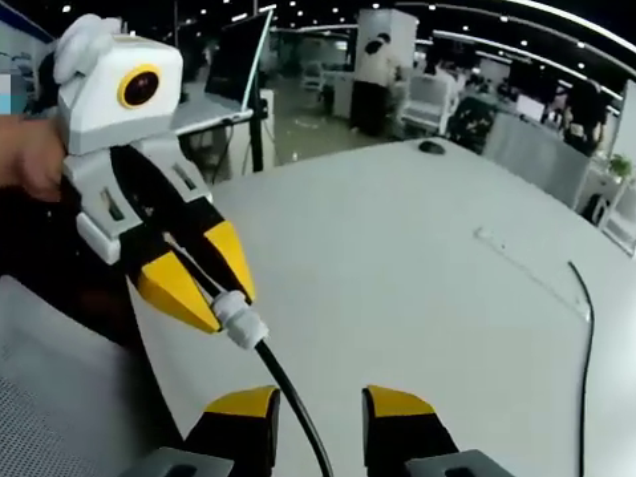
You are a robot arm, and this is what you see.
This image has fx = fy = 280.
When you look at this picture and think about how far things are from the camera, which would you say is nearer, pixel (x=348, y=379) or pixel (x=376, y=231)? Pixel (x=348, y=379).
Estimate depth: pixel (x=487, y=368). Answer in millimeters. Approximately 273 millimetres.
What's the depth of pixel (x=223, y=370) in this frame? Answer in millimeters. Approximately 265 millimetres.
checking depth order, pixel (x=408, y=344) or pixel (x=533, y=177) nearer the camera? Pixel (x=408, y=344).
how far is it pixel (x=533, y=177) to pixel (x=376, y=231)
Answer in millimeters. Approximately 845 millimetres.
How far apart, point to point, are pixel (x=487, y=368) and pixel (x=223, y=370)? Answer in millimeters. Approximately 313 millimetres.
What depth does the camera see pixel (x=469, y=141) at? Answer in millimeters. Approximately 2344 millimetres.
